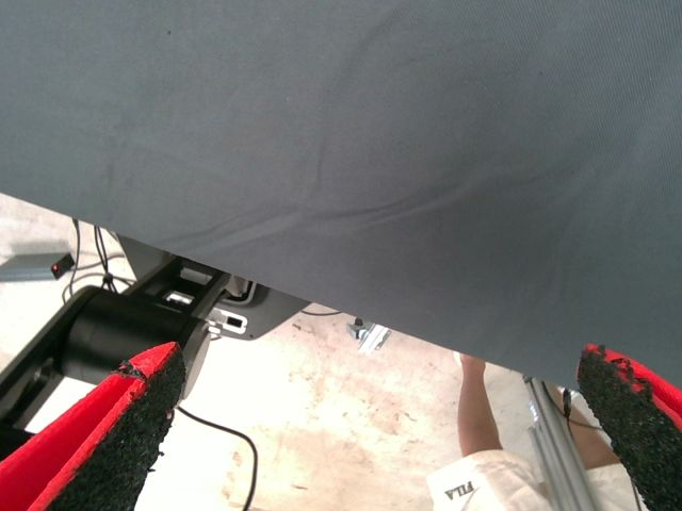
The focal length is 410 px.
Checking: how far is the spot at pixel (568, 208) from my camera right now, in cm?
24.4 cm
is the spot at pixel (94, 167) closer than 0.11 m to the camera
no
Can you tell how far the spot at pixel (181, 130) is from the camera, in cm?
23.7 cm
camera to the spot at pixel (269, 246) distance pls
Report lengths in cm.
27.3 cm
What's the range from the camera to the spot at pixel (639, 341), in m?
0.287 m
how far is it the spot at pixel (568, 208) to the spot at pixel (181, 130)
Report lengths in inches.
9.2 in
